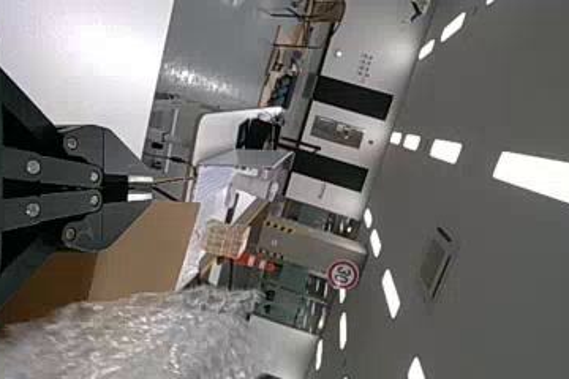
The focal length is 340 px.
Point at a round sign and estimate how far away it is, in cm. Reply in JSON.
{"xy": [343, 270], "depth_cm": 500.6}
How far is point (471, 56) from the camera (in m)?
5.359
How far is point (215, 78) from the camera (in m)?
2.952
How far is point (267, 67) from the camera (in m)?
4.304
